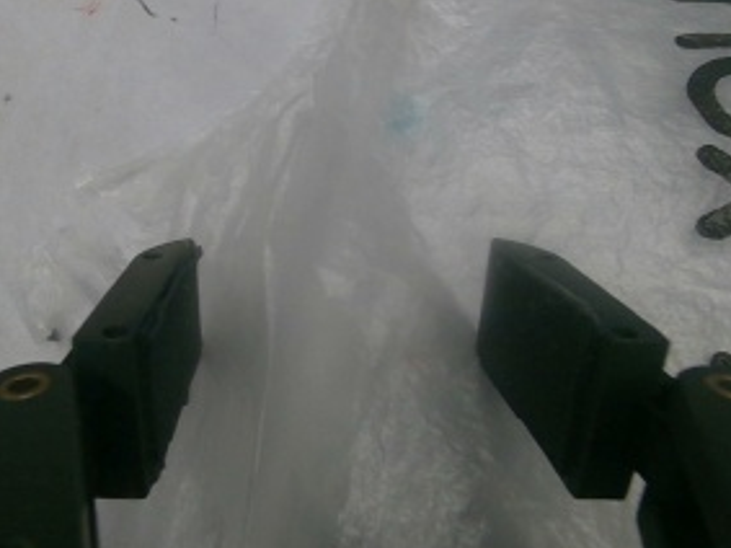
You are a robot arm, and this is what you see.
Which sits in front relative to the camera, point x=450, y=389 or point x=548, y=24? point x=450, y=389
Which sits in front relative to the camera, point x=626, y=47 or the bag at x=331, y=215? the bag at x=331, y=215
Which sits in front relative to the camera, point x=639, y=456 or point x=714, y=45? point x=639, y=456
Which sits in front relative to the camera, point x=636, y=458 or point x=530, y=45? point x=636, y=458
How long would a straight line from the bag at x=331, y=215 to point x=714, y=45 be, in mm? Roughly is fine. 103 millimeters
